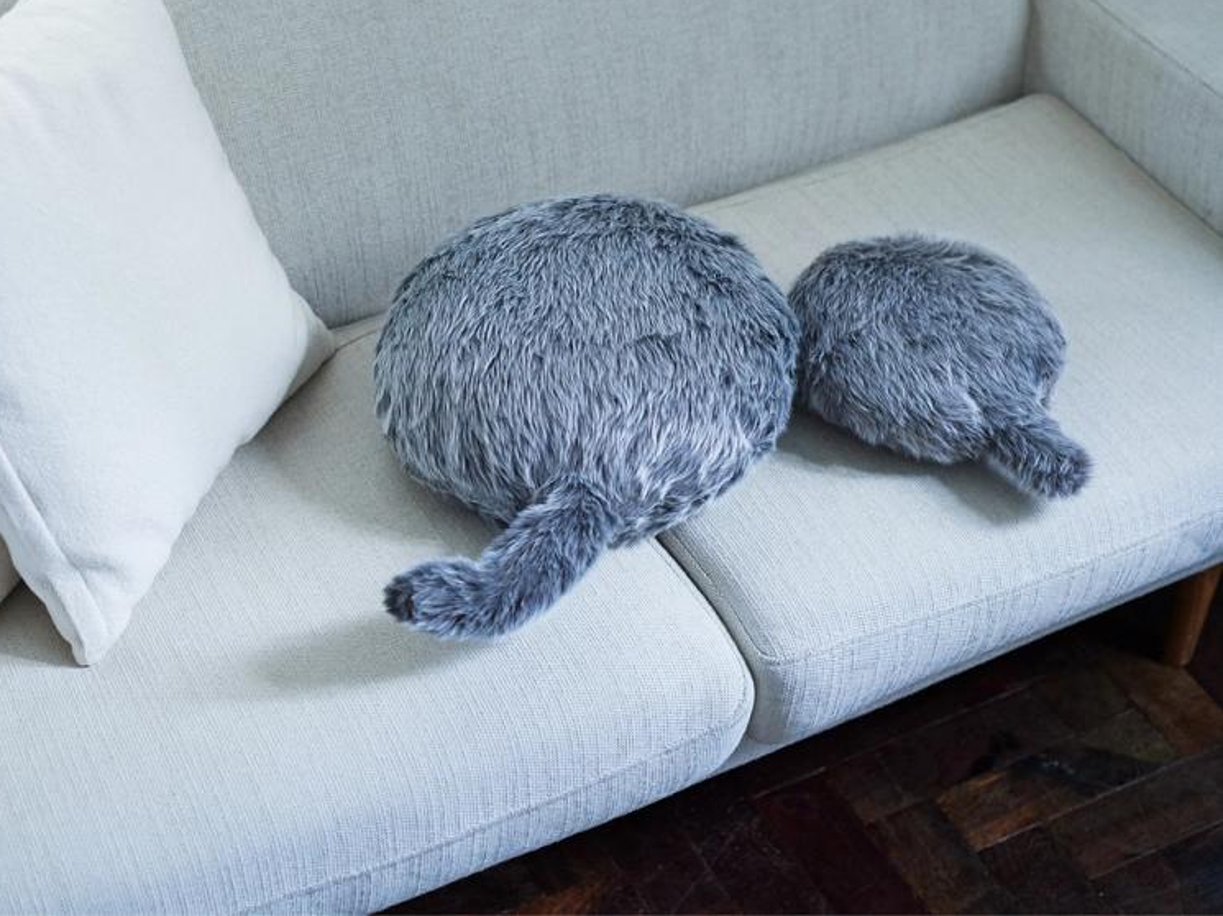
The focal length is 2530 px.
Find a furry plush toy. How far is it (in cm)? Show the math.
Position in the image: (577, 393)
Endpoints: (386, 603), (728, 235)
Apparent size = √((728 - 386)² + (603 - 235)²) = 502 px
Physical size ≈ 39.1 cm
Distance = focal length × physical size / apparent size = 2530 × 39.1 / 502 = 197.1 cm
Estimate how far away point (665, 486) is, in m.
1.958
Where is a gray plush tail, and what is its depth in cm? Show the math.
Position in the image: (509, 568)
Endpoints: (404, 622), (611, 512)
Apparent size = √((611 - 404)² + (622 - 512)²) = 234 px
Physical size ≈ 17.4 cm
Distance = focal length × physical size / apparent size = 2530 × 17.4 / 234 = 188.1 cm
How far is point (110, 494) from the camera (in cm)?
187.4
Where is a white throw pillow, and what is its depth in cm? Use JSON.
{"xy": [74, 281], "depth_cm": 186.3}
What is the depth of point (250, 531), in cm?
201.5
